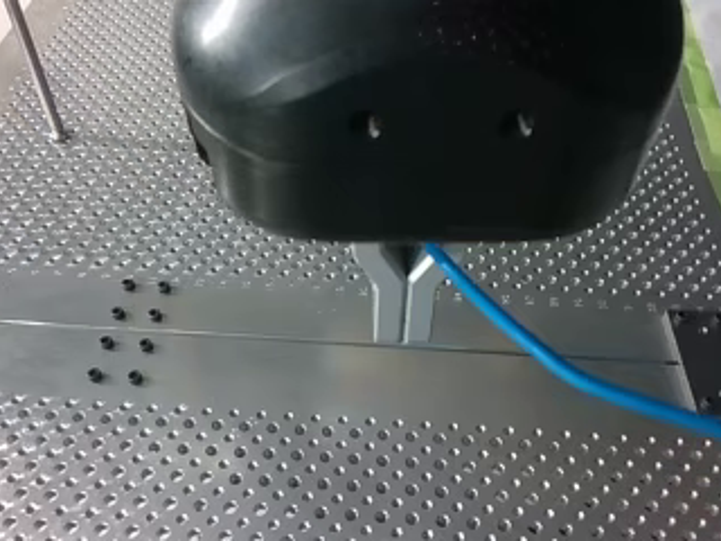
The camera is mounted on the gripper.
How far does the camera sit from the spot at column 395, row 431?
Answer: 48.9 centimetres, roughly.
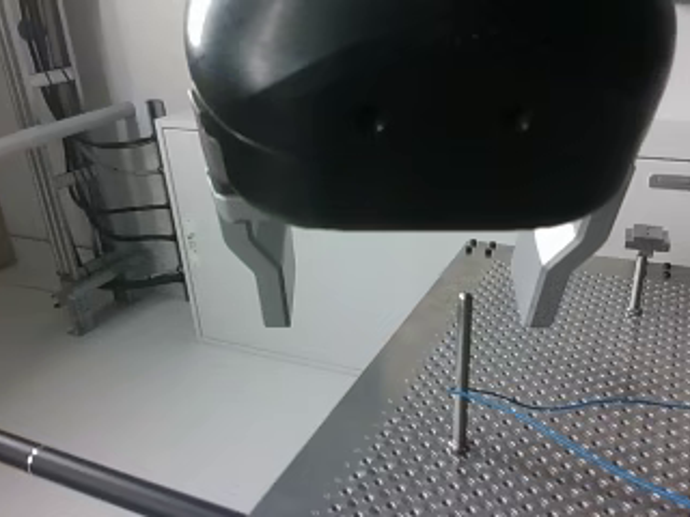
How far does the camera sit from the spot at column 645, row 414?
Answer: 61.4 centimetres, roughly.
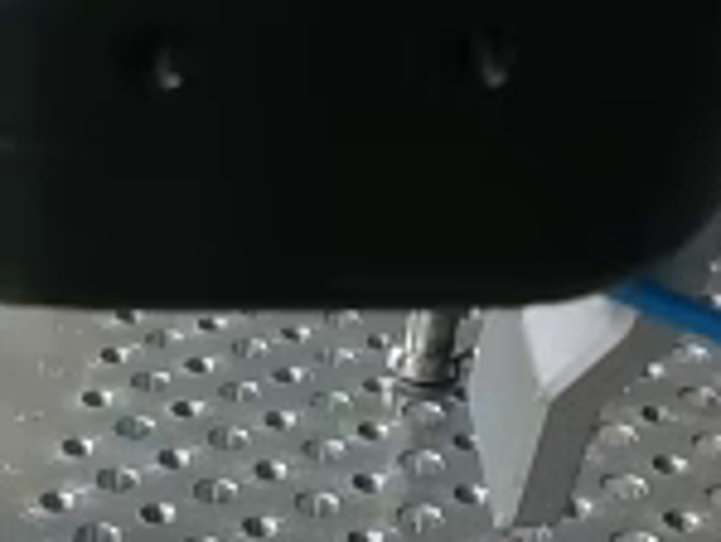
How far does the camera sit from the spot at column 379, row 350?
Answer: 34.7 centimetres, roughly.
